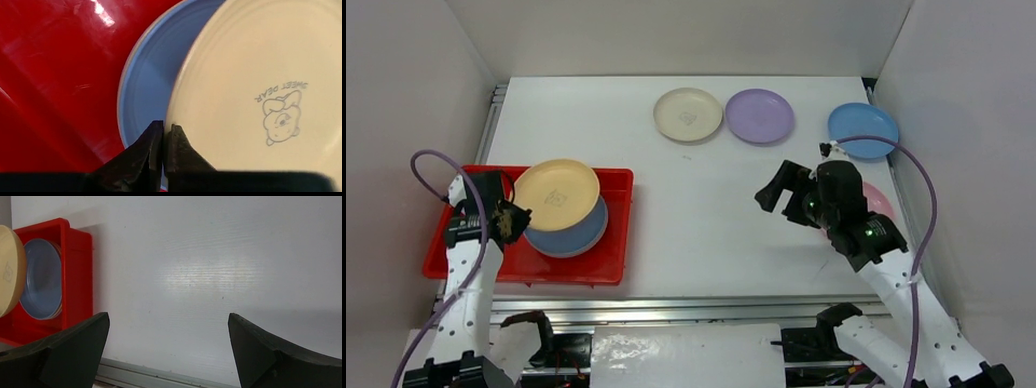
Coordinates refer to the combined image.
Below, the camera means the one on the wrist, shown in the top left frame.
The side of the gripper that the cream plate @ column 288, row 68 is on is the right.
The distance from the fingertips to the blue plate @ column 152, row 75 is 9 cm.
